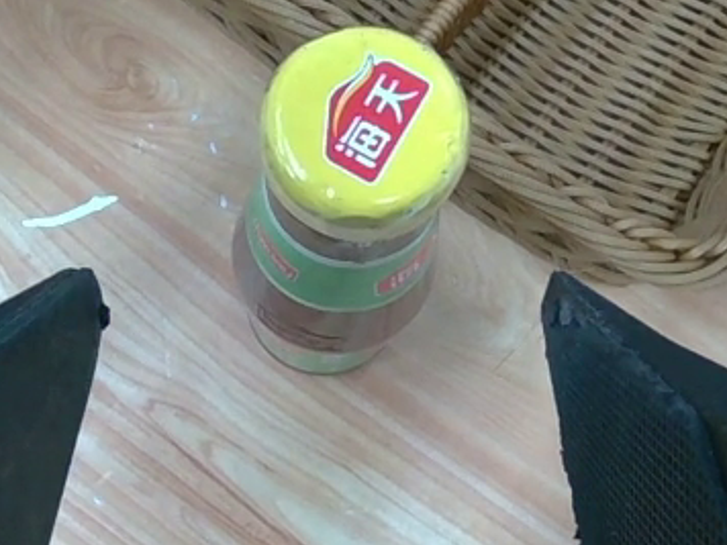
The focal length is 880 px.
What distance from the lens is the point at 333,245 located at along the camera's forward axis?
147 millimetres

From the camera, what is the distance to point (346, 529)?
306 mm

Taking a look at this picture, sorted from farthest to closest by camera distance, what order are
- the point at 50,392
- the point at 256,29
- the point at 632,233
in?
1. the point at 256,29
2. the point at 632,233
3. the point at 50,392

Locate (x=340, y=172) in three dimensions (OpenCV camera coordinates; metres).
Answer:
(-0.004, -0.015, 0.130)

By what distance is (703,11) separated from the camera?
342mm

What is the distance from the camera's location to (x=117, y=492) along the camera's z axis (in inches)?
11.88

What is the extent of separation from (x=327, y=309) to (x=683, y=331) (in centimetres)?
18.9

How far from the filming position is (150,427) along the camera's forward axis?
30.6 cm

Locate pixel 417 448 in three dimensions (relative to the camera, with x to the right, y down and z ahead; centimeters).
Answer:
(1.9, 6.0, 31.2)

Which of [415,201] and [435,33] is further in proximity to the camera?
[435,33]

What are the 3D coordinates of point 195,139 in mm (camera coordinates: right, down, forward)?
(-63, -50, 325)

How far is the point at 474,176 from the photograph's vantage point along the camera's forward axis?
0.992 ft

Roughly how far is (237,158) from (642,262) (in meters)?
0.149

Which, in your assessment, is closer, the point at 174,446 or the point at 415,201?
the point at 415,201

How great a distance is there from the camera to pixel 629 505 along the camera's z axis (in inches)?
4.16

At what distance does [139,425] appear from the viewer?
306 millimetres

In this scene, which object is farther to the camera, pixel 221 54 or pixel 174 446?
pixel 221 54

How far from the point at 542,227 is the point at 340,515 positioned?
120 mm

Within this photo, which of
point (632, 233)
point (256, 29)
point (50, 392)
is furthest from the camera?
point (256, 29)

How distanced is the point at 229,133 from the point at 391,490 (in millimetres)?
141

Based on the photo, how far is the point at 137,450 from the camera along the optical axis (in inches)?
11.99

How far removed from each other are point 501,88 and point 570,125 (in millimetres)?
30
